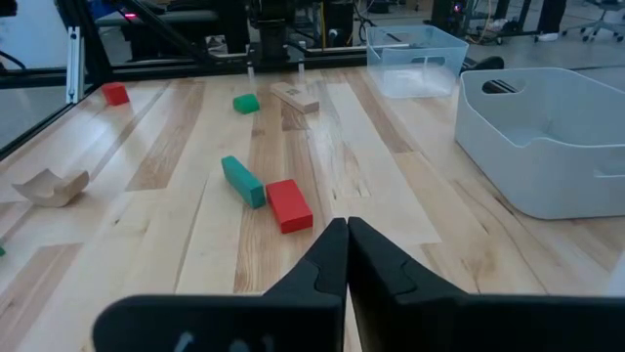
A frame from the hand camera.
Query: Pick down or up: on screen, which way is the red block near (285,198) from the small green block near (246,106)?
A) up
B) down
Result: B)
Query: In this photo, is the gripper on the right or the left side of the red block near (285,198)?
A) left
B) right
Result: B)
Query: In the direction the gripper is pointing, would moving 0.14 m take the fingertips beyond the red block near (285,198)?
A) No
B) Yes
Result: A)
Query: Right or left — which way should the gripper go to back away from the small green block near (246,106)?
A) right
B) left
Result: A)
